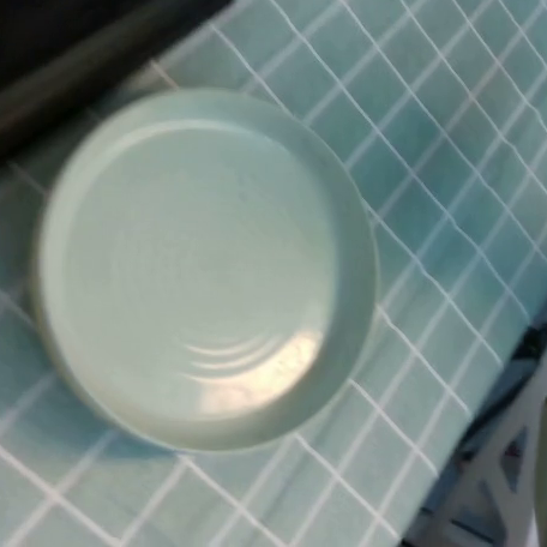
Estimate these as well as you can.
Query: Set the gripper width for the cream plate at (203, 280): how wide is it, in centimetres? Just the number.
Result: 19.6
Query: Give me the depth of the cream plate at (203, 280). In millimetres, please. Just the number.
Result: 422
